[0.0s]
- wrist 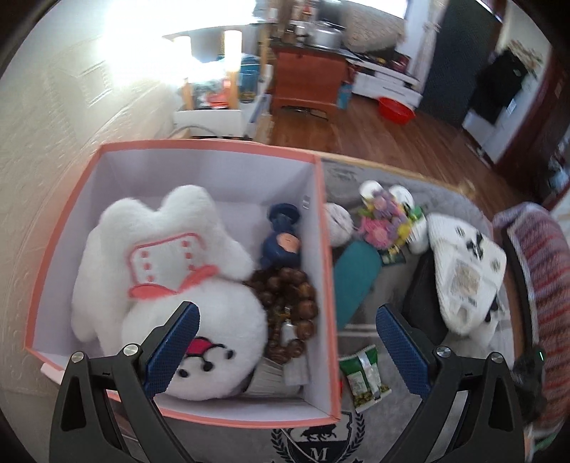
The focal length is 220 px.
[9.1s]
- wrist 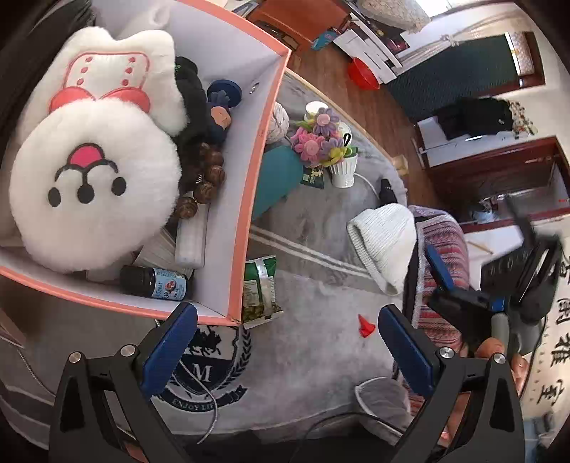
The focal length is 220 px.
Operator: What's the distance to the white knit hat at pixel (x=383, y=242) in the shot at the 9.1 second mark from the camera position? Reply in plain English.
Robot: The white knit hat at pixel (x=383, y=242) in the shot at the 9.1 second mark sits about 41.2 centimetres away.
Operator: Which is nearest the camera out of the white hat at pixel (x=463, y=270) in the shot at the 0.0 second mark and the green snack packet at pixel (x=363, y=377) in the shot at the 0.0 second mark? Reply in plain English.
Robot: Looks like the green snack packet.
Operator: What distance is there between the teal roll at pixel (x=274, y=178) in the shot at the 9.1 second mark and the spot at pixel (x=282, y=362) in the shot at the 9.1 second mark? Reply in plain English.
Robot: 27.4 centimetres or so.
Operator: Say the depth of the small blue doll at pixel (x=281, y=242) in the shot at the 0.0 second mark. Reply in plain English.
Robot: About 29.8 centimetres.
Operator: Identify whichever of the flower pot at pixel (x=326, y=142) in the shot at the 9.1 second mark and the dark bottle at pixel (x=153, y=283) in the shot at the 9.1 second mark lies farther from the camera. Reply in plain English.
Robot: The flower pot is farther.
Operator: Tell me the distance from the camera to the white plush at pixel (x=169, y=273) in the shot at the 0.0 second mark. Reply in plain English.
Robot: Roughly 16.3 centimetres from the viewpoint.
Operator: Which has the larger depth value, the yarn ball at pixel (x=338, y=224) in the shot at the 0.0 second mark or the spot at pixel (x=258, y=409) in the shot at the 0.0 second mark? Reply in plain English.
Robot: The yarn ball at pixel (x=338, y=224) in the shot at the 0.0 second mark, I'd say.
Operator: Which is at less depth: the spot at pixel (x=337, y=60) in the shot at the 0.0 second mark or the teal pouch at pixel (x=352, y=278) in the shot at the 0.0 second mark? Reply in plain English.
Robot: The teal pouch at pixel (x=352, y=278) in the shot at the 0.0 second mark, it seems.
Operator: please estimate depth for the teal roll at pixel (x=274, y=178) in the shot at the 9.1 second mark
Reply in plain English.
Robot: It's roughly 29.4 centimetres from the lens.
